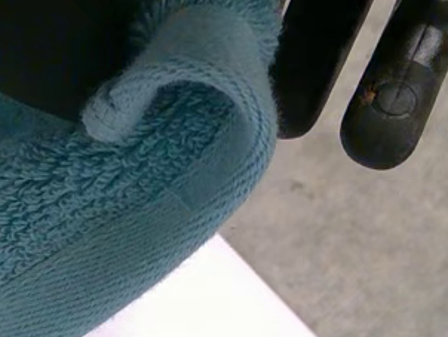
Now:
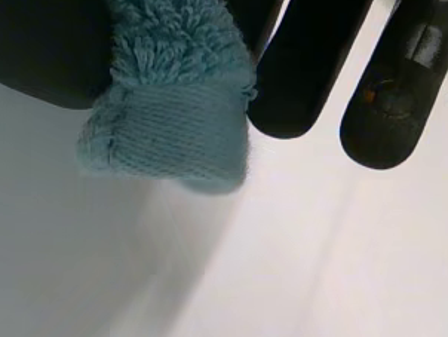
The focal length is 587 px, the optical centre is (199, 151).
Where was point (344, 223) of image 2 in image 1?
out of view
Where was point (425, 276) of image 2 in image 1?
out of view
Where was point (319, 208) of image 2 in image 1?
out of view
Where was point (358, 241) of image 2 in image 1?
out of view
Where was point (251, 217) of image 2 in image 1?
out of view
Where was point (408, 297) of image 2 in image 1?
out of view
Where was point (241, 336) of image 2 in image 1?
out of view
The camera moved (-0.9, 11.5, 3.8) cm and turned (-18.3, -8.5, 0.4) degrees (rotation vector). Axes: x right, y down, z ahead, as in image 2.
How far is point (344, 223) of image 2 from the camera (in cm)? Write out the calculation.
In image 1: out of view, so can't triangulate
Depth by eye ≈ 33.4 cm
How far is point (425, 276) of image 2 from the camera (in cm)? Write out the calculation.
In image 1: out of view, so can't triangulate
Depth by eye ≈ 37.0 cm
